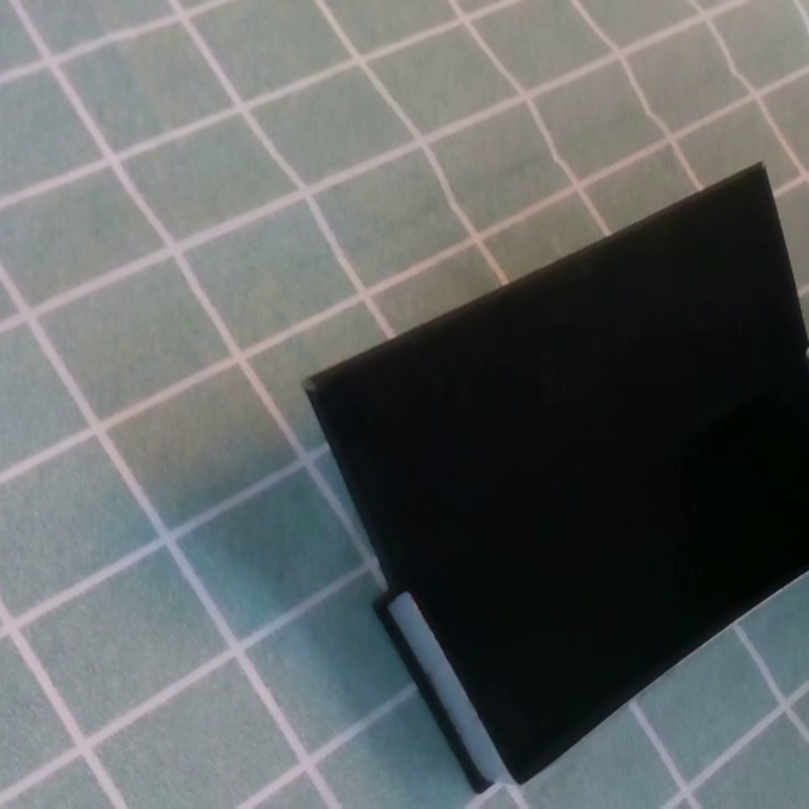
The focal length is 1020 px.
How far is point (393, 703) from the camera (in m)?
0.31
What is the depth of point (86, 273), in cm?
32.2
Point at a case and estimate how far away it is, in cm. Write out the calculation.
Position in the image: (592, 506)
Edges: (517, 280), (694, 649)
Span in pixels = sqrt((694 - 517)^2 + (649 - 280)^2) = 409 px
Actual span: about 12.6 cm
Distance from the camera = focal length * actual span / span in pixels = 1020 * 12.6 / 409 = 31.4 cm
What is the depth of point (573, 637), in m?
0.30
